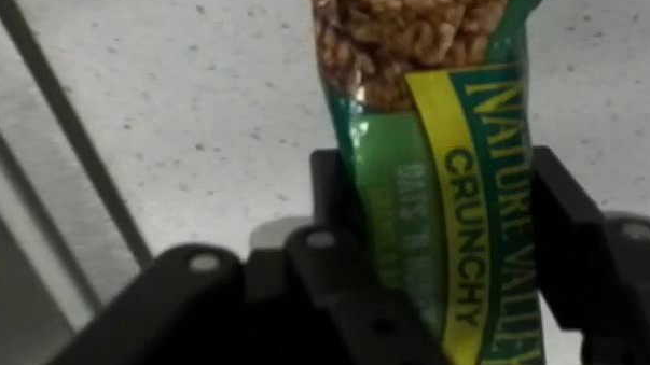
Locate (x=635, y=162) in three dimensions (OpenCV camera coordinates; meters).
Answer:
(0.115, -0.008, 0.299)

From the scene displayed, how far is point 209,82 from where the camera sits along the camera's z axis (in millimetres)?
276

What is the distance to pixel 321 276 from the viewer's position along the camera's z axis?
0.117 m

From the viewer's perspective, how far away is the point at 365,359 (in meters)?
0.092

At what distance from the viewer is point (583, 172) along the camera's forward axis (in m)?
0.302

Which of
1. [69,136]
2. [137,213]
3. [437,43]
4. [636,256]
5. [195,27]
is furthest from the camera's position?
[137,213]

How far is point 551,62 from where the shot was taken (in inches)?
10.87

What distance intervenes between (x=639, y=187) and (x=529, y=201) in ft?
0.575

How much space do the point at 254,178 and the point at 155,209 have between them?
1.64 inches

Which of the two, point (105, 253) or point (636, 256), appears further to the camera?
point (105, 253)

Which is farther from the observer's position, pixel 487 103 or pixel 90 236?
pixel 90 236

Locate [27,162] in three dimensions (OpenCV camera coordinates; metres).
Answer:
(-0.111, -0.008, 0.290)

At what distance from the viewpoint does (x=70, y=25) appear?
263 millimetres

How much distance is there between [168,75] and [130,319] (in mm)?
180

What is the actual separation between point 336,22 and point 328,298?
0.058 metres

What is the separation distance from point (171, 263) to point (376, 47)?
0.178 feet

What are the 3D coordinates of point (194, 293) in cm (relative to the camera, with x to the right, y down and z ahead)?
(-1.9, 1.6, 11.3)

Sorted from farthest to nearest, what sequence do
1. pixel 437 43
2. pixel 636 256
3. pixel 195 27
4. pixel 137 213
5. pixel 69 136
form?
pixel 137 213, pixel 69 136, pixel 195 27, pixel 437 43, pixel 636 256

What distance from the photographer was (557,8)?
0.265 meters

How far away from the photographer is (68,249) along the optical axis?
0.313m

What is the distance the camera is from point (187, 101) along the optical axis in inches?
11.04

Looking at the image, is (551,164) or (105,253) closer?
(551,164)
